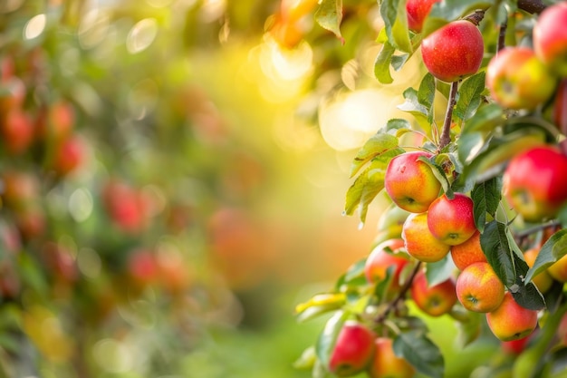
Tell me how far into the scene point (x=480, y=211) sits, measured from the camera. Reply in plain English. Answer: From the lens, point (x=480, y=211) is about 123.0 centimeters away.
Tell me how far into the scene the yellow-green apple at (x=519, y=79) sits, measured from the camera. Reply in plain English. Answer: From the lens, the yellow-green apple at (x=519, y=79) is about 103.0 centimeters away.
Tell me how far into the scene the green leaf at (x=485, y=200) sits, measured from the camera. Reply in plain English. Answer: From the lens, the green leaf at (x=485, y=200) is about 123.0 centimeters away.
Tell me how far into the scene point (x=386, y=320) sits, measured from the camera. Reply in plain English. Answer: From the lens, point (x=386, y=320) is about 158.6 centimeters away.
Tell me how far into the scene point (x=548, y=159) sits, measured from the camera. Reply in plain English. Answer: From the lens, point (x=548, y=159) is about 102.2 centimeters away.
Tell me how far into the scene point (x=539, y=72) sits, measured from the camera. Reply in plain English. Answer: From the lens, point (x=539, y=72) is about 102.7 centimeters away.
